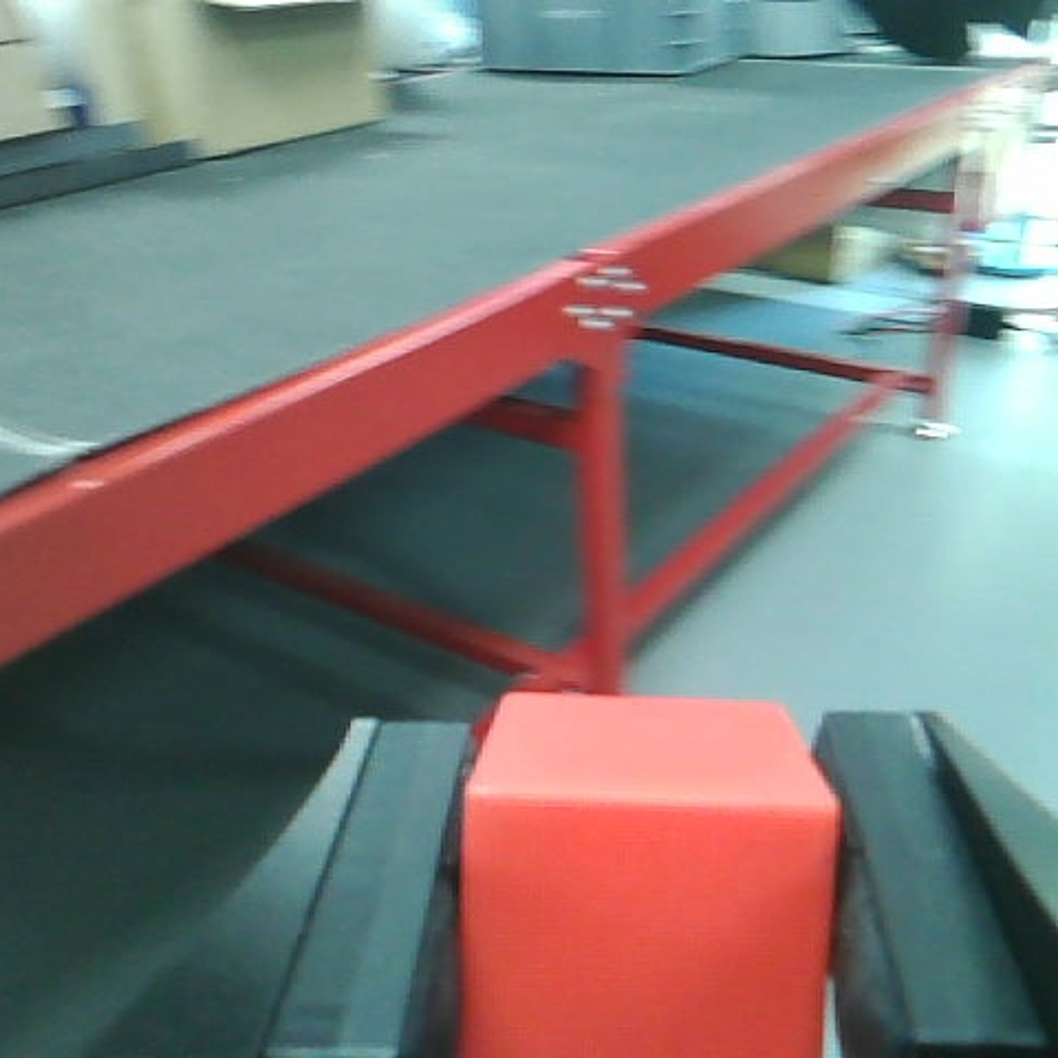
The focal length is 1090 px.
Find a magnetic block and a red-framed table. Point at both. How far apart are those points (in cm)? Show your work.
Magnetic block: pixel (649, 884), depth ≈ 10.1 cm
Red-framed table: pixel (261, 452), depth ≈ 89.8 cm
Gap in the image plane ≈ 31.4 cm
Depth gap = 89.8 - 10.1 = 79.7 cm
Total distance = √(gap in the image plane² + depth gap²) = √(31.4² + 79.7²) = 85.7 cm
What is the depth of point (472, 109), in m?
2.186
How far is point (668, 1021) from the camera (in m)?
0.103
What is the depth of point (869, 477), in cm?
239.0
